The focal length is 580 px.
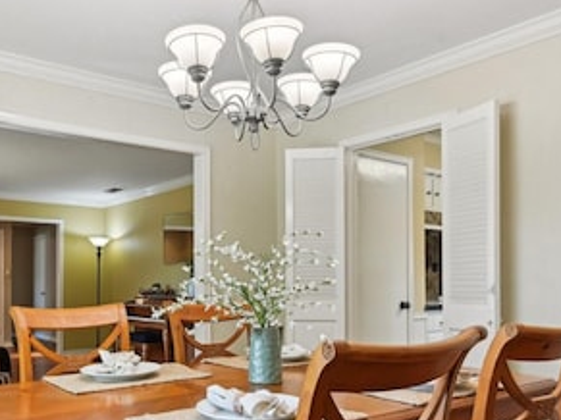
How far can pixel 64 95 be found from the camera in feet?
11.3

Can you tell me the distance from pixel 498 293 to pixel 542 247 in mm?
307

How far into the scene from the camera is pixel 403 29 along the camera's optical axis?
3125 mm

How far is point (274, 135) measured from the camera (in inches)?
171

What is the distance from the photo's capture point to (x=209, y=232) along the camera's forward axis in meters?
3.94

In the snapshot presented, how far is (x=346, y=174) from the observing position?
3.96m

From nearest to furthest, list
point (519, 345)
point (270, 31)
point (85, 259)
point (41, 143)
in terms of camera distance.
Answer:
point (519, 345), point (270, 31), point (41, 143), point (85, 259)

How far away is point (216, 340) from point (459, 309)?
1615 millimetres

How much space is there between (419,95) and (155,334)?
3.71 m

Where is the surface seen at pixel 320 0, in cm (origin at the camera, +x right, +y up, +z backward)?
(17, 91, -277)

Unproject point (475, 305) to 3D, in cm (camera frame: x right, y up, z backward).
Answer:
(99, -51, -306)

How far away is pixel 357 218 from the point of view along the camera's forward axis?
13.4 ft

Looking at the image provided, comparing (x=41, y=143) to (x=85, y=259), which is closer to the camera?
(x=41, y=143)

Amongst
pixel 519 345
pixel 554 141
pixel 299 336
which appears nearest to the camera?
pixel 519 345

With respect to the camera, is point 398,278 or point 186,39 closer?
point 186,39

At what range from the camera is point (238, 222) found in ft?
13.5

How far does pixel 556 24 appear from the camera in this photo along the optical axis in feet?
9.92

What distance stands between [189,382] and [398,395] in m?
0.68

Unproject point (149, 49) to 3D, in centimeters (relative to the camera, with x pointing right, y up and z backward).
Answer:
(-71, 84, -320)

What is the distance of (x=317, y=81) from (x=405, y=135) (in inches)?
62.1

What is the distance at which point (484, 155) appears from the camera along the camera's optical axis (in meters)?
3.07

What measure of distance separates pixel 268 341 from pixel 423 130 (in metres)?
2.13

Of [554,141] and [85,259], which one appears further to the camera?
[85,259]
